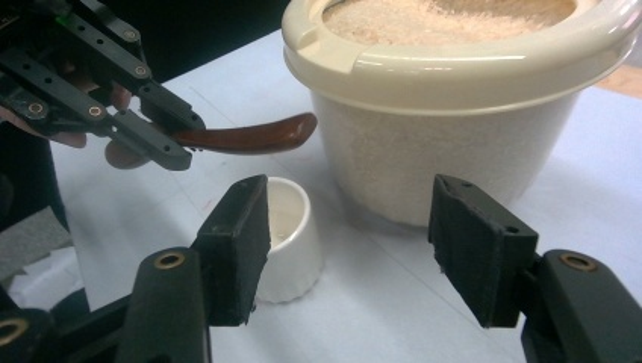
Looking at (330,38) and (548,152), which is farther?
(548,152)

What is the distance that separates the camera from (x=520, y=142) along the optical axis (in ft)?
0.587

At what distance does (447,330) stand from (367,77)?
16.3cm

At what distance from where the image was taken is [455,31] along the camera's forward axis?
0.709 feet

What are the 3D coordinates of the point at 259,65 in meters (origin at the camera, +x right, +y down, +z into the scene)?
(-0.091, -0.174, 0.495)

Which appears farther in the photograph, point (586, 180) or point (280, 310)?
point (586, 180)

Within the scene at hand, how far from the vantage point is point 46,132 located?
152 millimetres

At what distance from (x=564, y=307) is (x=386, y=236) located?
8.10 inches

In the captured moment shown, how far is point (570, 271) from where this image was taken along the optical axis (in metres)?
0.062

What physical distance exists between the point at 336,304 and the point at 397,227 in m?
0.079

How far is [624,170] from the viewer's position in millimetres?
269

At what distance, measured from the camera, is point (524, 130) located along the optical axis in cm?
17.3

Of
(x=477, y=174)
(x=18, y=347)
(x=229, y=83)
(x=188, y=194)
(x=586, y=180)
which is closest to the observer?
(x=18, y=347)

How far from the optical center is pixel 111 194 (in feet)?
1.130

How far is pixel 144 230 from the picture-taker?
303mm

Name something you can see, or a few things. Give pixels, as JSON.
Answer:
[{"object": "cup", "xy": [291, 233]}]

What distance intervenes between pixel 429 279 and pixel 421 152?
0.100m

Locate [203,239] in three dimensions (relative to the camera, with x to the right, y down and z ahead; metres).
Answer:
(-0.025, 0.013, 0.070)
